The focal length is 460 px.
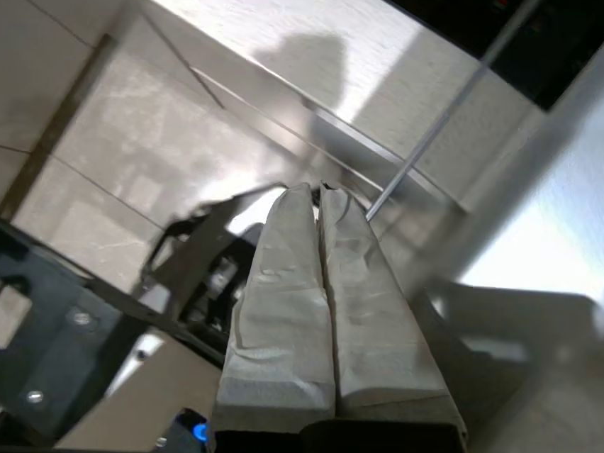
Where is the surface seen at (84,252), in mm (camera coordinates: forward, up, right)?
(1287, -74, -631)

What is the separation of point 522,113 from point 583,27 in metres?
0.073

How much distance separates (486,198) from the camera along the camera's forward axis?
367mm

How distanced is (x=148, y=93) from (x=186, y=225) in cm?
43.3

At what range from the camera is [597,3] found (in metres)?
0.349

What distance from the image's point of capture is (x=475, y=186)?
367 mm

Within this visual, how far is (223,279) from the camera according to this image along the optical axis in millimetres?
1007

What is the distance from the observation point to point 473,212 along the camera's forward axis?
0.368 meters

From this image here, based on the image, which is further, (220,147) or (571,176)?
(220,147)

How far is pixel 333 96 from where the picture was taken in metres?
0.369

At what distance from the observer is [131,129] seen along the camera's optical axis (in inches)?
48.78

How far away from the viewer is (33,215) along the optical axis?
1.295 meters

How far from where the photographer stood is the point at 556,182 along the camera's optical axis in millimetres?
361

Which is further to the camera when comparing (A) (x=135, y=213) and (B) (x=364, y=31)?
(A) (x=135, y=213)

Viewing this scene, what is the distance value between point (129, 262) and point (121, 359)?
90.6 centimetres

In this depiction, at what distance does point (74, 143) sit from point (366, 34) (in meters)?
1.137

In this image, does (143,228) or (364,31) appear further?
(143,228)

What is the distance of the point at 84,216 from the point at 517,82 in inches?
47.81

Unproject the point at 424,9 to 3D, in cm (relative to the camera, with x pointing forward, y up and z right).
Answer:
(36.0, 16.8, 9.4)

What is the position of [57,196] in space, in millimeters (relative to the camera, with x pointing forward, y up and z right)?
(1280, 86, -708)

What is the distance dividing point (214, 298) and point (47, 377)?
0.585m
